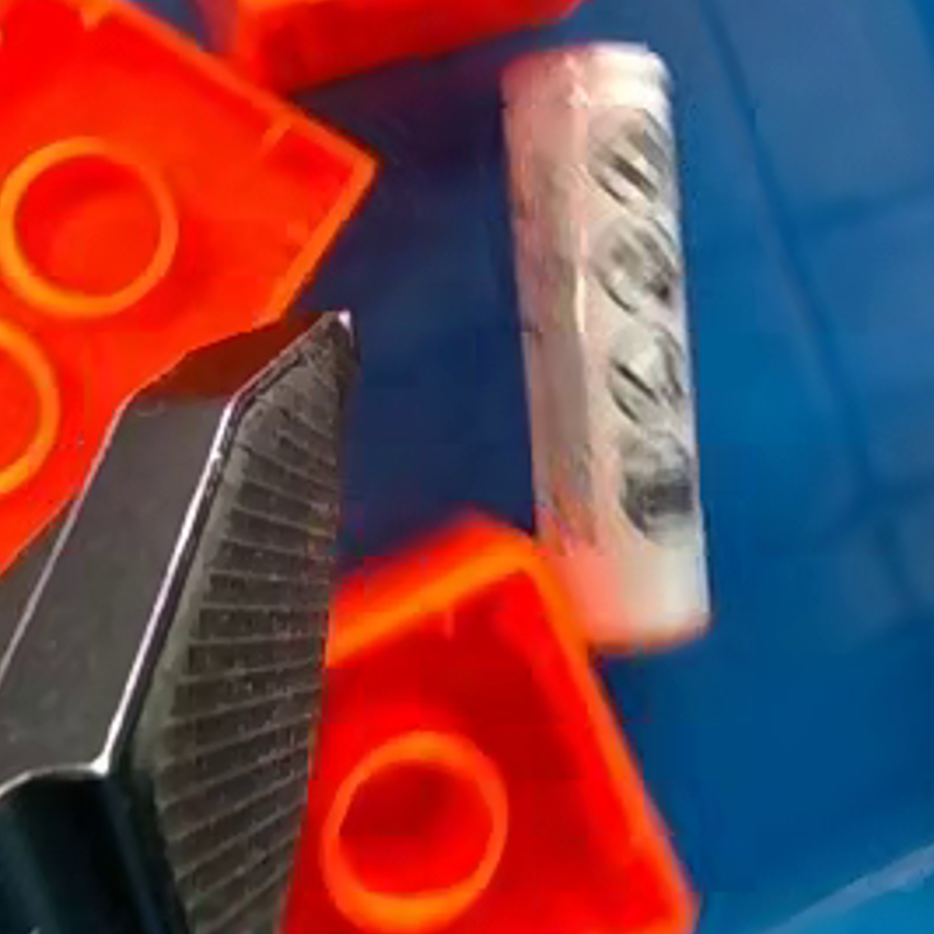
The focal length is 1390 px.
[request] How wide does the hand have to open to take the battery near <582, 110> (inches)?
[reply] 0.5 in.
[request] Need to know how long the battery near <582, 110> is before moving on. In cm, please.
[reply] 4.9 cm.
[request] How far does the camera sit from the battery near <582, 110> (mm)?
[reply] 115 mm.
